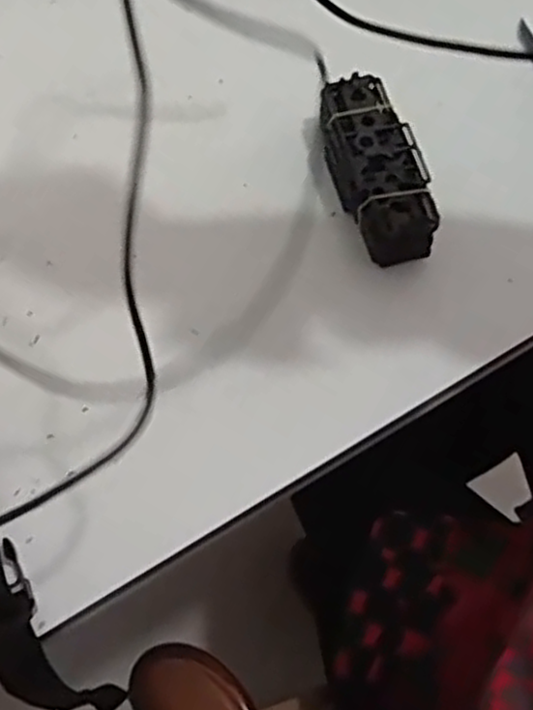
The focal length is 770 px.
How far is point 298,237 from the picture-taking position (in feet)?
1.622

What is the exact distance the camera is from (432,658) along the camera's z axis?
505 millimetres

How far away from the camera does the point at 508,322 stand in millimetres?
470

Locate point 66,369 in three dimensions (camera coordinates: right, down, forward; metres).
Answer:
(-0.118, 0.008, 0.457)

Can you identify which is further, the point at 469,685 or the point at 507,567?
the point at 507,567

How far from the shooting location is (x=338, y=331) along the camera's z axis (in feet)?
1.556

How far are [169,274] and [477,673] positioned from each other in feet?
0.977

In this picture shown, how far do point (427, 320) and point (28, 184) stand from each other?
279 mm

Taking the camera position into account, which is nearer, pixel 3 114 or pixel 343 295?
pixel 343 295

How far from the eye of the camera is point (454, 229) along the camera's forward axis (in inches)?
19.30

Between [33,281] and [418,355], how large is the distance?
24.4 centimetres

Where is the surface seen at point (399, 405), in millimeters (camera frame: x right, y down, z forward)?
(78, 29, 458)

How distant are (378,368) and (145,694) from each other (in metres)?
0.226

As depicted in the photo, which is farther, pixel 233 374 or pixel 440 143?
pixel 440 143

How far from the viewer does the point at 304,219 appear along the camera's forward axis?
497 mm

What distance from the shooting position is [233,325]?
470mm

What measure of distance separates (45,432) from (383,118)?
0.282 m

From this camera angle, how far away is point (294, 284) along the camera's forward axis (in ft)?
1.578

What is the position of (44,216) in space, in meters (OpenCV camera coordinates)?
(-0.146, -0.092, 0.502)

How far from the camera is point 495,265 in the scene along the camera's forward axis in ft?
1.588

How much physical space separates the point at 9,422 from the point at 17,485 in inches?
1.51
